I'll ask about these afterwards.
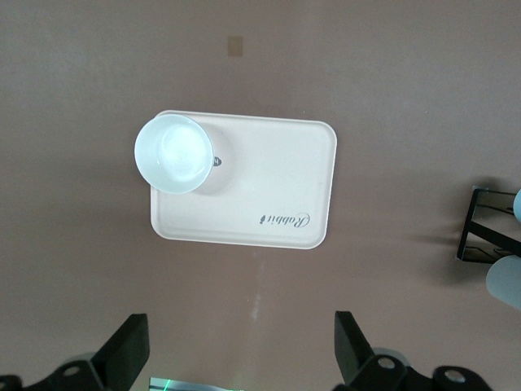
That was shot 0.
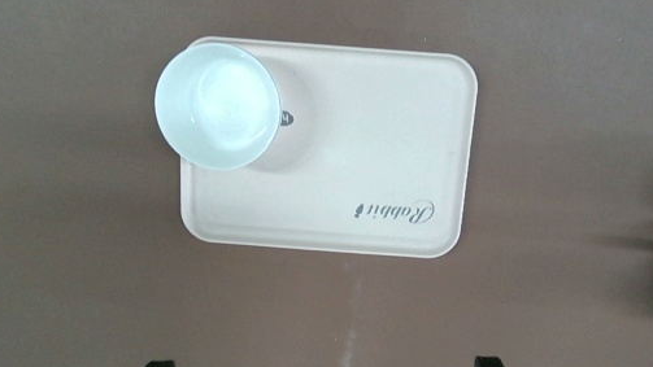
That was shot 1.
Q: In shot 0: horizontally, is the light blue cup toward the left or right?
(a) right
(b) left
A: b
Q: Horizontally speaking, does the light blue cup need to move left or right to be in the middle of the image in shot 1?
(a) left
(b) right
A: b
